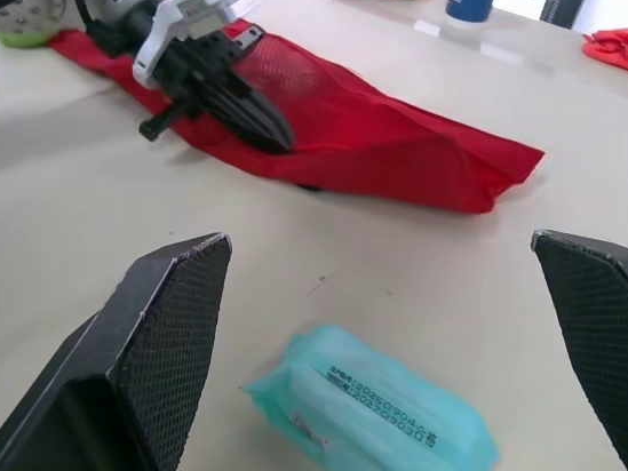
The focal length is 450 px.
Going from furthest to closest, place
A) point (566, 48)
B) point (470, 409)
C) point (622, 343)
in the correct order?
point (566, 48) → point (470, 409) → point (622, 343)

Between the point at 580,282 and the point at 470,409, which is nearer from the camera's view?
the point at 580,282

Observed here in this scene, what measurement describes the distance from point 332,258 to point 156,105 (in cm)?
20.7

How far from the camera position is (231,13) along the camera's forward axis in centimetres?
28.4

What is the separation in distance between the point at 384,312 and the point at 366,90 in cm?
22.4

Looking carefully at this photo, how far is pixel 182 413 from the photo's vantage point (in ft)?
0.244

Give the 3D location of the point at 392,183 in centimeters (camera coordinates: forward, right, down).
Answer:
(27.7, 4.9, -3.3)

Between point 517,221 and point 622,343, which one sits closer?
point 622,343

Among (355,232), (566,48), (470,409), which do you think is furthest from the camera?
(566,48)

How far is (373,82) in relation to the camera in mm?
422

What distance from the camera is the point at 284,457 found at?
0.178 metres

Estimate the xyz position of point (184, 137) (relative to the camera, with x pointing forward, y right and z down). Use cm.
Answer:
(33.1, -9.5, -7.2)

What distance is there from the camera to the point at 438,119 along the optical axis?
1.200ft

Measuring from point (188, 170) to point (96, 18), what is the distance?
0.422 feet

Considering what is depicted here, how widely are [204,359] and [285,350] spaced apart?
0.436 ft

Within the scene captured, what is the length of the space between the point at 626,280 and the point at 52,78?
17.47 inches

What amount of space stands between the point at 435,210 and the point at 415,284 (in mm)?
67

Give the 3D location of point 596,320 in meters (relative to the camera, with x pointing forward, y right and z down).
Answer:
(0.076, 0.049, 0.015)

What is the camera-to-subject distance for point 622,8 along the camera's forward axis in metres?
0.712

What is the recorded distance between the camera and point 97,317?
0.067m

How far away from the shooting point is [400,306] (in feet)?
0.761

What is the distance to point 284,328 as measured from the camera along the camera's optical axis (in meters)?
0.221
